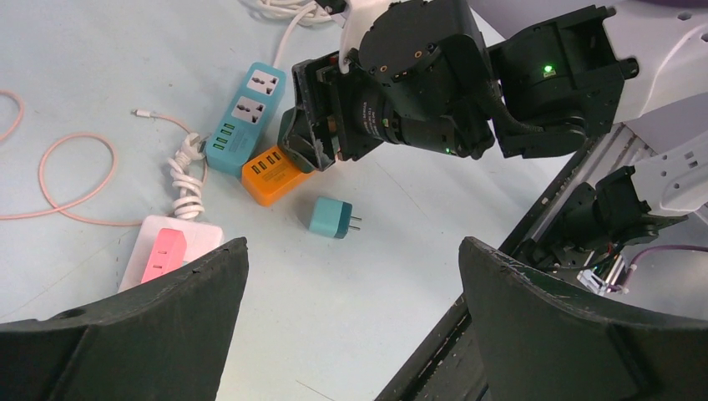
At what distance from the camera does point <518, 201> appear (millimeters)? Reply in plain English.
Its depth is about 551 mm.
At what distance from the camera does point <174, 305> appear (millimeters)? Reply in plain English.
Its depth is about 88 mm.
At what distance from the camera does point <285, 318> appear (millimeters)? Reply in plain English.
Its depth is about 391 mm.
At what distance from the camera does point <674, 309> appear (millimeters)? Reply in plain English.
Its depth is about 542 mm.
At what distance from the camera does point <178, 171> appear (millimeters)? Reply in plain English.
Its depth is about 396 mm.
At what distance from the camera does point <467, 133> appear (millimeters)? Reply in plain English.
Its depth is about 255 mm.
